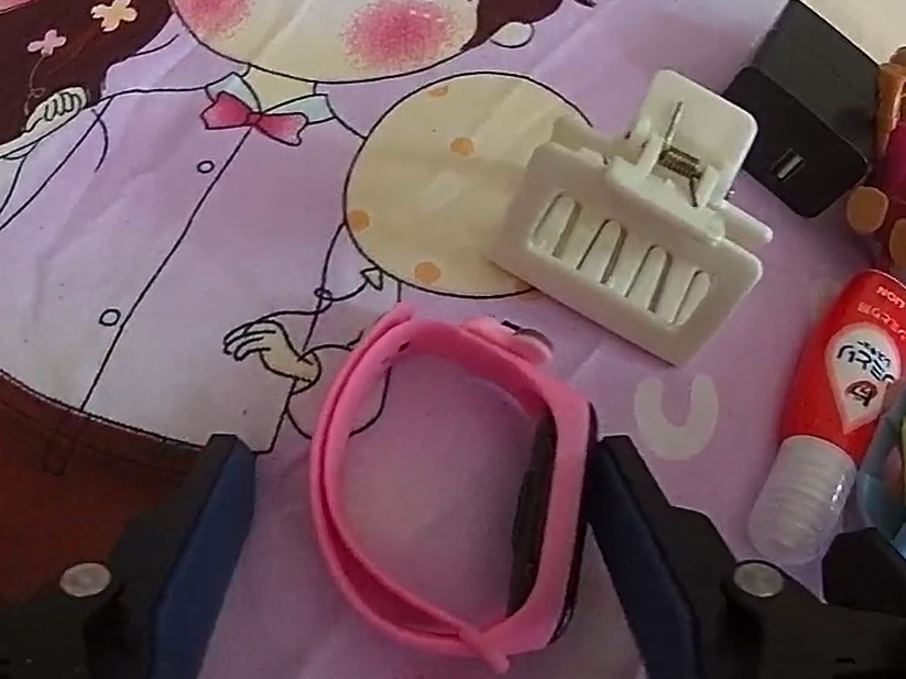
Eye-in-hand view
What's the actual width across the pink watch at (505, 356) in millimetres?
Probably around 47 millimetres.
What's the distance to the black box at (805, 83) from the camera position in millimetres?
I'd say 147 millimetres.
